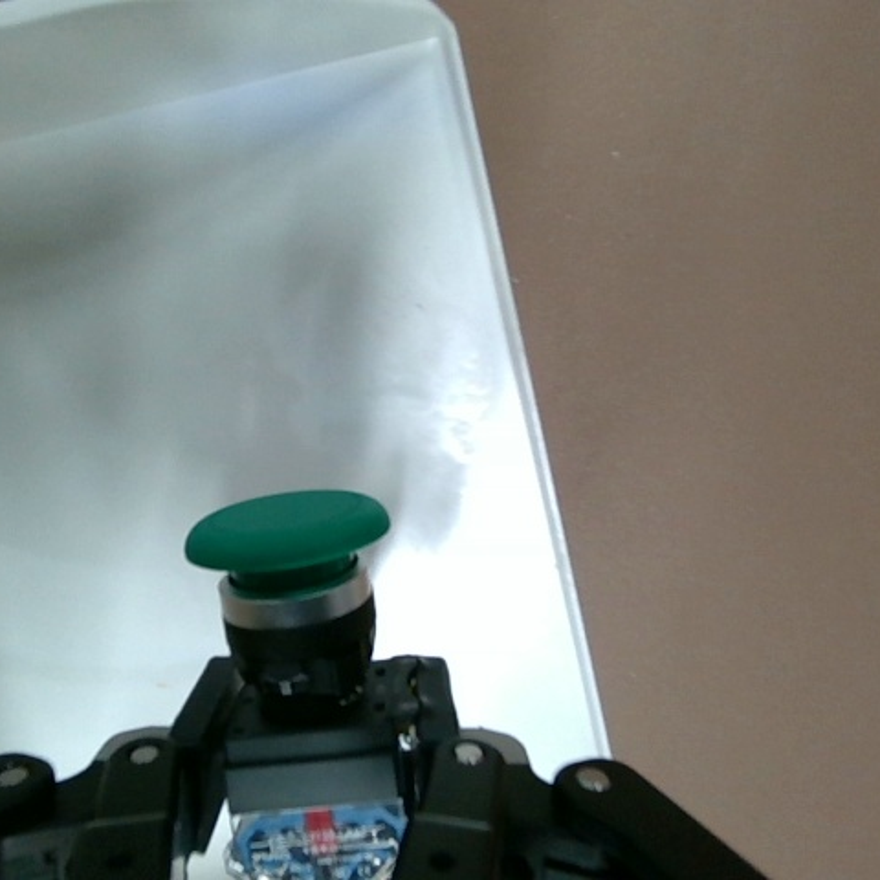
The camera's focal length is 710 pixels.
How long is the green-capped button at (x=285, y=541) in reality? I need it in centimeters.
3.8 cm
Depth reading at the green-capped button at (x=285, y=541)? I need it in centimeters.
13.1 cm
